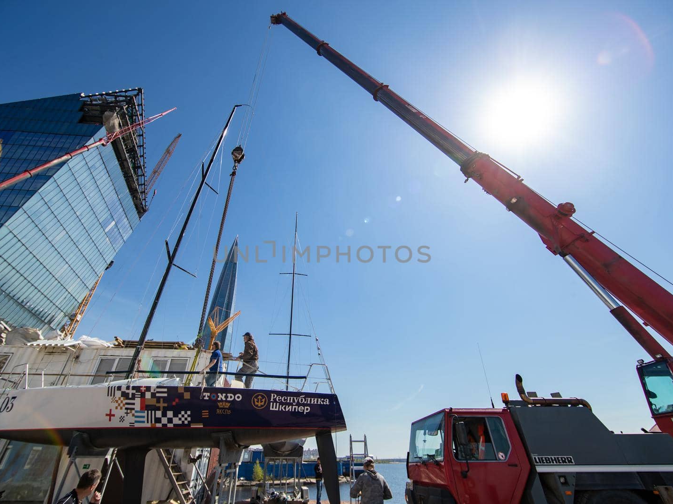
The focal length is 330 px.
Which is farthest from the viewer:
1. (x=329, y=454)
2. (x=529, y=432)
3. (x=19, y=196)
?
(x=19, y=196)

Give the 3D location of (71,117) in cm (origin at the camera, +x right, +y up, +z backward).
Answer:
(-4062, 2050, -4757)

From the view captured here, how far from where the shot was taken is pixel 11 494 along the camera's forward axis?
957cm

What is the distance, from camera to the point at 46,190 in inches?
1586

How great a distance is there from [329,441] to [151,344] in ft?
30.4

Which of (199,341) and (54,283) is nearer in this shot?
(199,341)

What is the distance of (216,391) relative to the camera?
6.30m

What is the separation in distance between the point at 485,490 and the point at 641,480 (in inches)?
97.2

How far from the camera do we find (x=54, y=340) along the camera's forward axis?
12926mm

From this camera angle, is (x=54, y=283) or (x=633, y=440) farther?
(x=54, y=283)

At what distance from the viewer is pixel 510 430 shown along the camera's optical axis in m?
5.67

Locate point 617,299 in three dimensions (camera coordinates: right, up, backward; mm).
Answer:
(6414, -1099, -7816)

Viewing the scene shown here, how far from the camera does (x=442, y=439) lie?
567 centimetres

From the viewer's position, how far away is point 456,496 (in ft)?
16.7

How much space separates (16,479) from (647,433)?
54.1 ft

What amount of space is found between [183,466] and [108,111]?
55.1 meters

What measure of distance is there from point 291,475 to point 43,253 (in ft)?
145

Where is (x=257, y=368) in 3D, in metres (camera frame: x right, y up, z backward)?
(-1.96, -2.85, -7.86)

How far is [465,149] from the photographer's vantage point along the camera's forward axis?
32.9 feet

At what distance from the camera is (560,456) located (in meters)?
5.47

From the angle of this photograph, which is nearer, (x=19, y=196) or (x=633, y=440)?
(x=633, y=440)

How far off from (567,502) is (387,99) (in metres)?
11.9

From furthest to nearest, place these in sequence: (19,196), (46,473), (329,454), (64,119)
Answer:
(64,119) → (19,196) → (46,473) → (329,454)
